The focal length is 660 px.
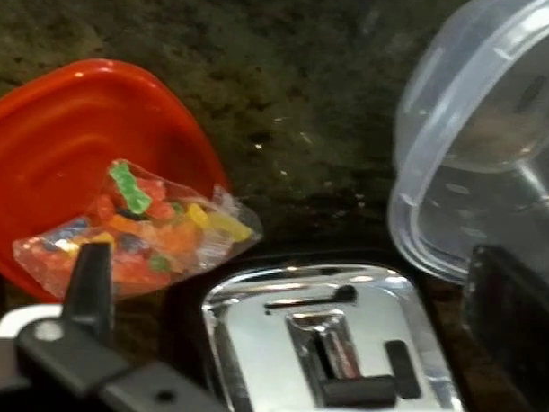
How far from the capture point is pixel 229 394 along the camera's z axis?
369 mm

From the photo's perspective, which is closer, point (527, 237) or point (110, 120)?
point (110, 120)

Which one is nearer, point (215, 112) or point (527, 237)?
point (215, 112)

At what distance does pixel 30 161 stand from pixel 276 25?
6.12 inches

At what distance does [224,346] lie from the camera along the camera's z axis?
1.267 ft

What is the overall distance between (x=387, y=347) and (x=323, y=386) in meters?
0.04

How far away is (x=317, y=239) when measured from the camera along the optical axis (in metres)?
0.45

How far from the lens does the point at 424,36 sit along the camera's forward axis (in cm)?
37.8

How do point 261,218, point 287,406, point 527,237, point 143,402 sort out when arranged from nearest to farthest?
point 143,402 → point 287,406 → point 527,237 → point 261,218

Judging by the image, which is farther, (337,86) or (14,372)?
(337,86)

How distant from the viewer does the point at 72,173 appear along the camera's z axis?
1.213ft

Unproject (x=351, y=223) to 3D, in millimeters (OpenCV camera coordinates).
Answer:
(49, 12, 451)

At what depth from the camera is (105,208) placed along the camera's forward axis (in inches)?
14.77

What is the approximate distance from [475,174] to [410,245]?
0.10m

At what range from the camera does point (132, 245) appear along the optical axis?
37.7 cm

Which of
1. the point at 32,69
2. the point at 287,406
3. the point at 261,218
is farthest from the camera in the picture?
the point at 261,218

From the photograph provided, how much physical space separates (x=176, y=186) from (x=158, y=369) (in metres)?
0.28

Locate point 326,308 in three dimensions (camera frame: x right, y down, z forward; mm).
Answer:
(30, 61, 404)

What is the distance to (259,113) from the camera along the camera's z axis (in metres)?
0.38

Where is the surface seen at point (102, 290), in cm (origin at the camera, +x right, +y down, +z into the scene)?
(-3.5, 1.7, 13.1)

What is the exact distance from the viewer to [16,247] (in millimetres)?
357

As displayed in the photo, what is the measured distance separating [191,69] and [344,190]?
0.434 ft

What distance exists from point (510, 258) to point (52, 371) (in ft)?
0.34
